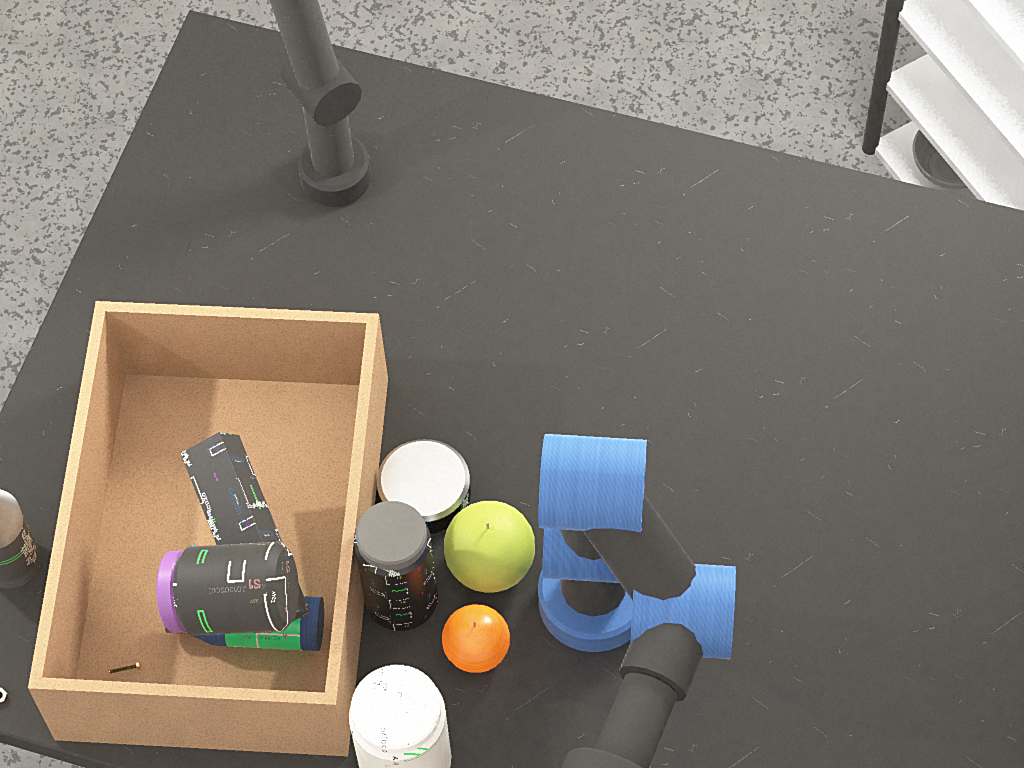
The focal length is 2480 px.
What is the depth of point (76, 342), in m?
2.385
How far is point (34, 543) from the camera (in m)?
2.248
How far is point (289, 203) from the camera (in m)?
2.457
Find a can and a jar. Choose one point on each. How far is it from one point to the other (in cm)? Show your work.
Can: pixel (426, 481), depth ≈ 226.2 cm
Jar: pixel (396, 565), depth ≈ 210.9 cm
Difference in the image plane ≈ 6.8 cm
Depth difference = 226.2 − 210.9 = 15.3 cm
Distance = √(difference in the image plane² + depth difference²) = √(6.8² + 15.3²) = 16.7 cm
